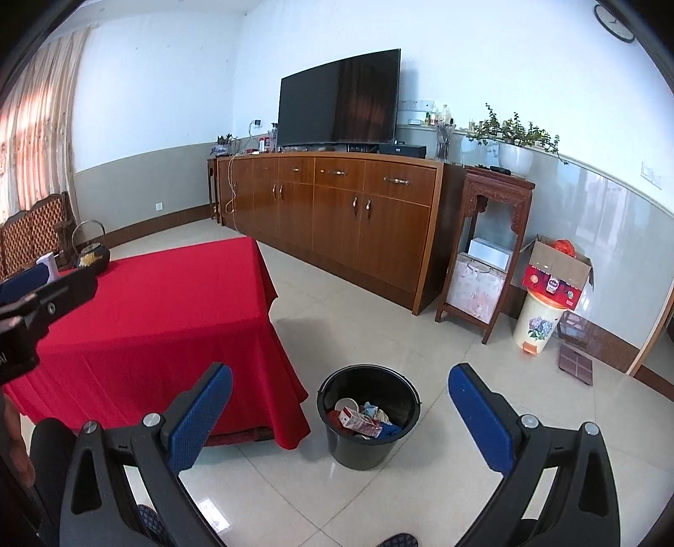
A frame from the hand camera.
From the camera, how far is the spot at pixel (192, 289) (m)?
That's 0.541 m.
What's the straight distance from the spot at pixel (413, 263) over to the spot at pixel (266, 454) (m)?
Best guess: 1.012 m.
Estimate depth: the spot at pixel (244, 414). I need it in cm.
Approximately 55.1 cm.
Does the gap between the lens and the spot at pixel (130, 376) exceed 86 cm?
nope
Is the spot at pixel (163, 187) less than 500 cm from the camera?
yep
